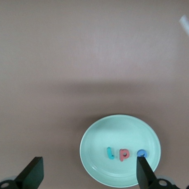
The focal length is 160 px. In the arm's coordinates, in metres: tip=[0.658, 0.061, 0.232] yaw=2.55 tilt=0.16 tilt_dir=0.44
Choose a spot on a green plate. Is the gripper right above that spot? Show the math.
Green plate: pixel (103, 135)
Spot straight below the gripper: (104, 103)
Error right in the picture ≈ -0.004 m
Error up in the picture ≈ -0.080 m
Picture right, in the arm's axes = (cos(yaw), sin(yaw)) = (cos(2.55), sin(2.55)) = (-0.830, 0.558)
Picture up, in the arm's axes = (-sin(yaw), cos(yaw)) = (-0.558, -0.830)
Move = error right × picture right + error up × picture up = -0.004 × (-0.830, 0.558) + (-0.080) × (-0.558, -0.830) = (0.048, 0.064) m
Target = tip + move = (0.658, 0.061) + (0.048, 0.064) = (0.706, 0.125) m
Distance to move = √(0.048² + 0.064²) = 0.080 m
Lined up (within 0.02 m)? 0.080 ≥ 0.02, so no
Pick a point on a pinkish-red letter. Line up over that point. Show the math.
Pinkish-red letter: pixel (123, 154)
Spot straight below the gripper: (104, 103)
Error right in the picture ≈ 0.047 m
Error up in the picture ≈ -0.132 m
Picture right, in the arm's axes = (cos(yaw), sin(yaw)) = (cos(2.55), sin(2.55)) = (-0.830, 0.558)
Picture up, in the arm's axes = (-sin(yaw), cos(yaw)) = (-0.558, -0.830)
Move = error right × picture right + error up × picture up = 0.047 × (-0.830, 0.558) + (-0.132) × (-0.558, -0.830) = (0.035, 0.136) m
Target = tip + move = (0.658, 0.061) + (0.035, 0.136) = (0.693, 0.197) m
Distance to move = √(0.035² + 0.136²) = 0.140 m
Lined up before the move (within 0.02 m)? 0.140 ≥ 0.02, so no
